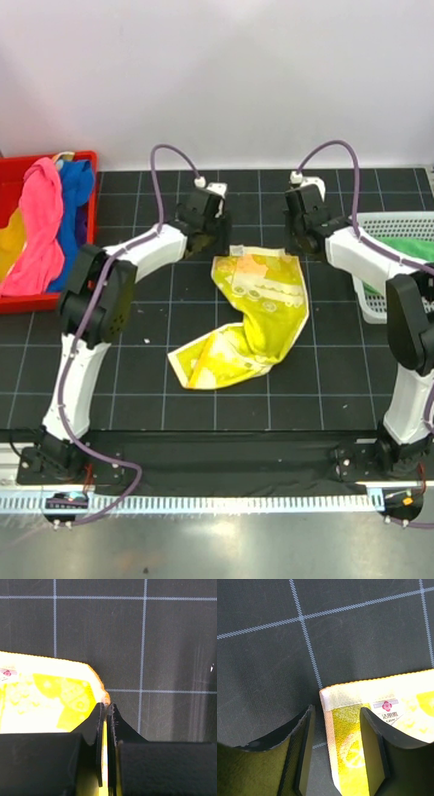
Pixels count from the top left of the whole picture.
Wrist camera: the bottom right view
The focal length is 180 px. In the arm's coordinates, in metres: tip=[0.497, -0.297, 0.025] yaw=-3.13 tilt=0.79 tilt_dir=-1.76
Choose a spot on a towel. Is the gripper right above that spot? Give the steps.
Towel: pixel (431, 701)
Spot straight below the gripper: (336, 709)
Gap right in the image ≈ 0.093 m
Gap up in the image ≈ 0.004 m
Image right, in the arm's axes = (cos(yaw), sin(yaw)) = (cos(-3.13), sin(-3.13)) = (-1.000, -0.012)
Image up, in the arm's axes = (-sin(yaw), cos(yaw)) = (0.012, -1.000)
Move = gap right × image right + gap up × image up = 0.093 × (-1.000, -0.012) + 0.004 × (0.012, -1.000) = (-0.093, -0.005) m
Goal = tip + move = (0.497, -0.297) + (-0.093, -0.005) = (0.404, -0.302) m
Length of the move = √((-0.093)² + (-0.005)²) = 0.093 m
Lined up (within 0.02 m)? 0.093 ≥ 0.02, so no
